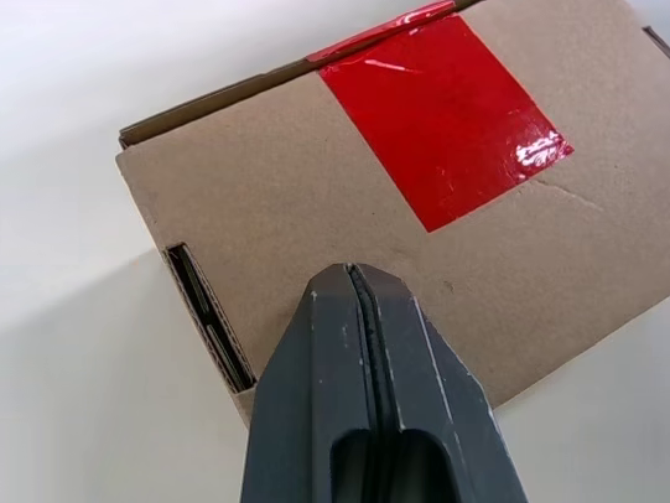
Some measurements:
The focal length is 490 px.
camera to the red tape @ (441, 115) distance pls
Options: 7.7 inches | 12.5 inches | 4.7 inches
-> 4.7 inches
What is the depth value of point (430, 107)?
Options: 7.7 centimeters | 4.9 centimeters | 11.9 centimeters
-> 11.9 centimeters
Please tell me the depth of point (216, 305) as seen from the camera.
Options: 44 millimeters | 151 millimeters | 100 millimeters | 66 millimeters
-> 100 millimeters
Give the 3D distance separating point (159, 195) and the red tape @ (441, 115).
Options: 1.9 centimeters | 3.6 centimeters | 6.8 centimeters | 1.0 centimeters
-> 6.8 centimeters
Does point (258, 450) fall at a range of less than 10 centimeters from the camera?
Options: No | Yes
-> Yes
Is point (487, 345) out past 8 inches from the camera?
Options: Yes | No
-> No
